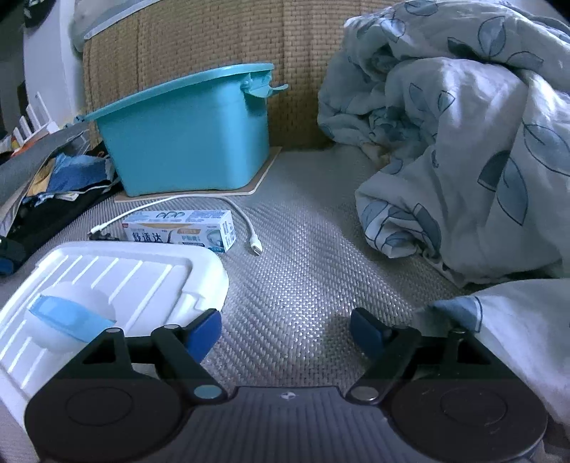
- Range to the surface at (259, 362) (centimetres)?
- 13.8 centimetres
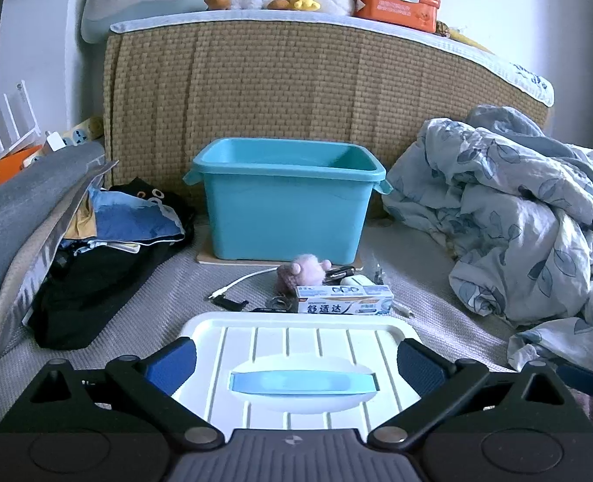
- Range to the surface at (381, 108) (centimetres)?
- 64.6 centimetres
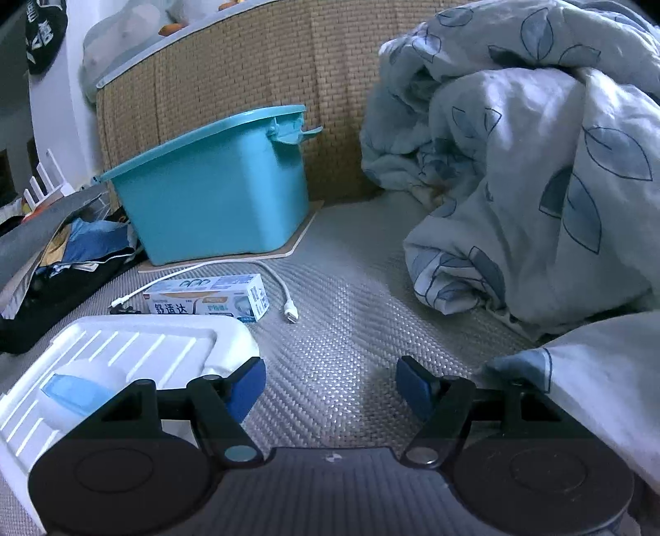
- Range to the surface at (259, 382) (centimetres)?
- 11.8 centimetres
